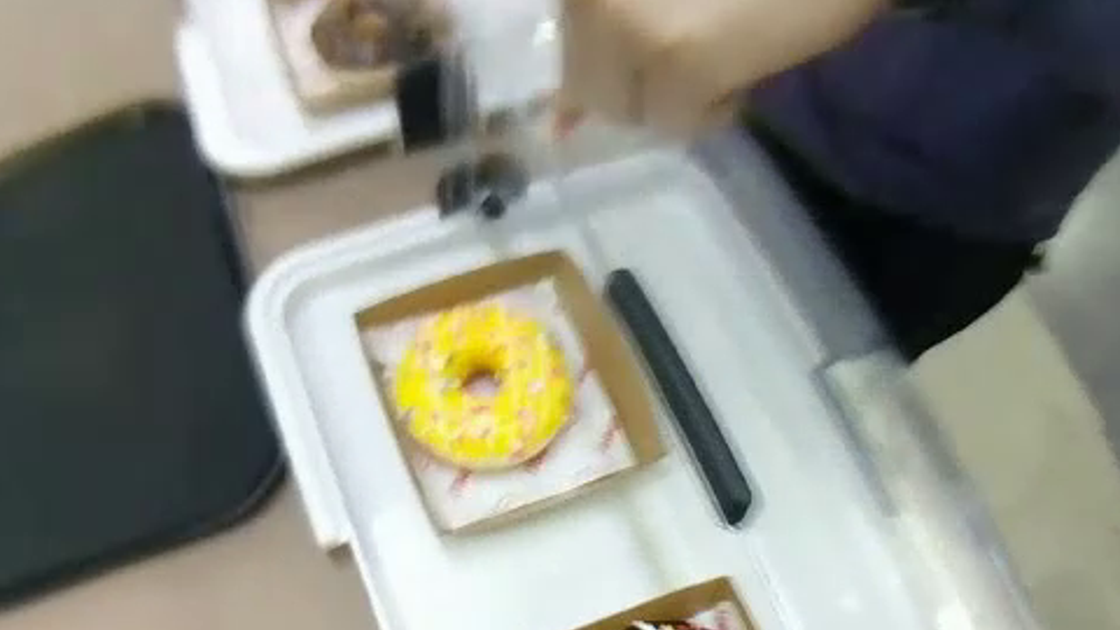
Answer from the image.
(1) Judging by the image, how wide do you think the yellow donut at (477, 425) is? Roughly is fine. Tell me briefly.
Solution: I'd estimate 0.09 m.
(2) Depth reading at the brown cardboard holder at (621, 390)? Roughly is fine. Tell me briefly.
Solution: About 0.45 m from the camera.
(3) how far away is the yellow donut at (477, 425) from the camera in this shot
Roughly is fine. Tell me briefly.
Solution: About 0.42 m.
